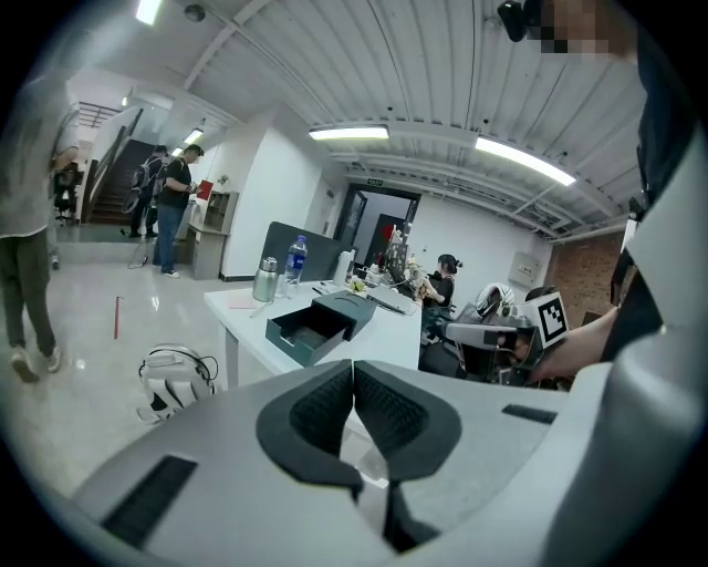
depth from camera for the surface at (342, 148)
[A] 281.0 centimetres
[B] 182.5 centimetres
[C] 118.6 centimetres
A
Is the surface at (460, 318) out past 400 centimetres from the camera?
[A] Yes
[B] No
B
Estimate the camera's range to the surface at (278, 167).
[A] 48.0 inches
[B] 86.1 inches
B
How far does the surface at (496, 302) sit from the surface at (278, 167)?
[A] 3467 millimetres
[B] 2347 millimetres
A
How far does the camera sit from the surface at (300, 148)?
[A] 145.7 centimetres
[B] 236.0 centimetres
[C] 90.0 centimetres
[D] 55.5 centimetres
B
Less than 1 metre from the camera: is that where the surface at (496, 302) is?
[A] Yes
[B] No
B
